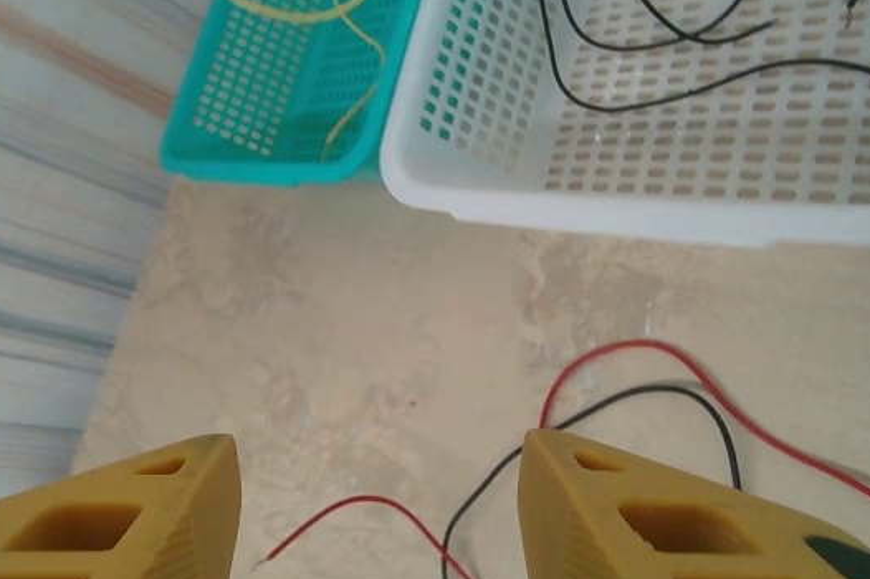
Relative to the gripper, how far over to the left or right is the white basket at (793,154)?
20.2 cm right.
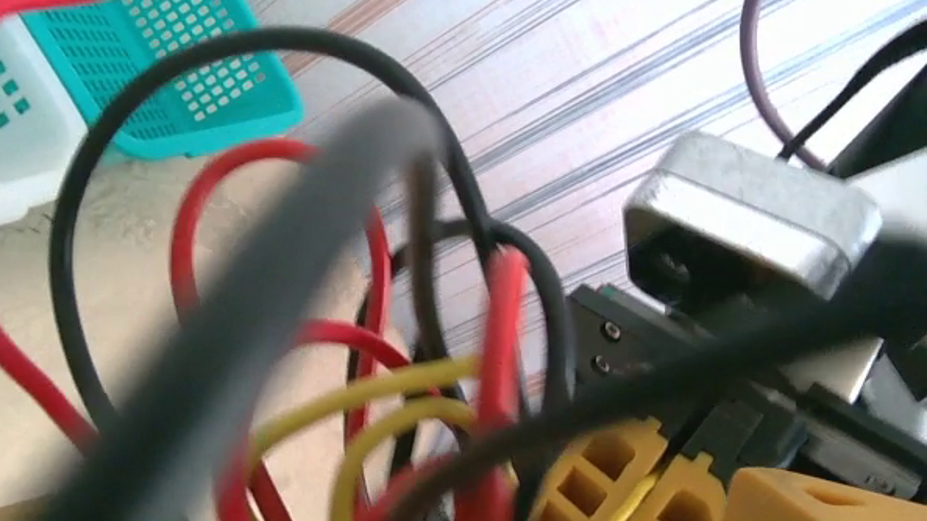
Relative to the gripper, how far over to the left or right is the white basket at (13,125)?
21.1 cm left.
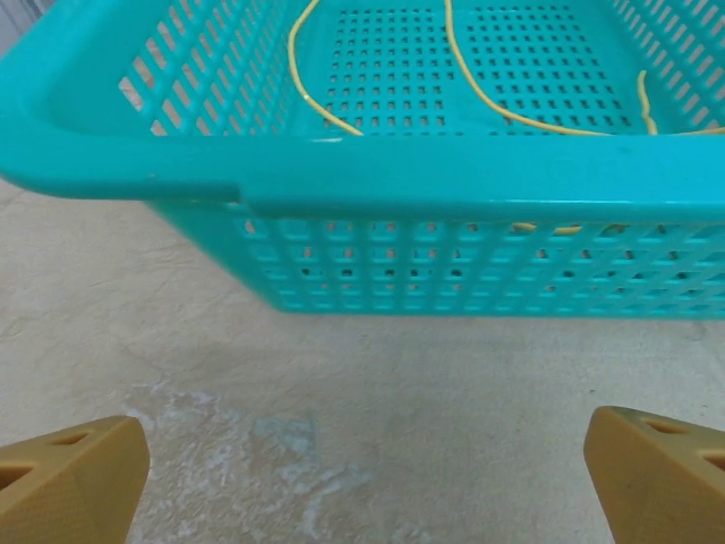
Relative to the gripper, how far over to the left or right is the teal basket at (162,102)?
6.0 cm left.
